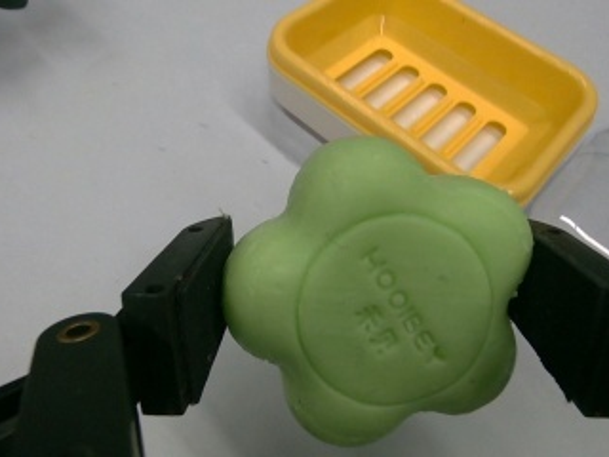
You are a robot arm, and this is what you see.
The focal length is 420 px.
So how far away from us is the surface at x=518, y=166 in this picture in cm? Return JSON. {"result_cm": 16.8}
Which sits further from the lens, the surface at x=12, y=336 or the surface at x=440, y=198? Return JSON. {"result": "surface at x=12, y=336"}
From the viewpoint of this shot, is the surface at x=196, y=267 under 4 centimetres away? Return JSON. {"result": false}
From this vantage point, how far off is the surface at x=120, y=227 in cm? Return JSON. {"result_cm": 17.3}
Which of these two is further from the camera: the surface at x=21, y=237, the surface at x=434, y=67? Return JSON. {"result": "surface at x=434, y=67"}
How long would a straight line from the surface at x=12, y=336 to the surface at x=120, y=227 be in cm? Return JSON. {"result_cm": 5.2}
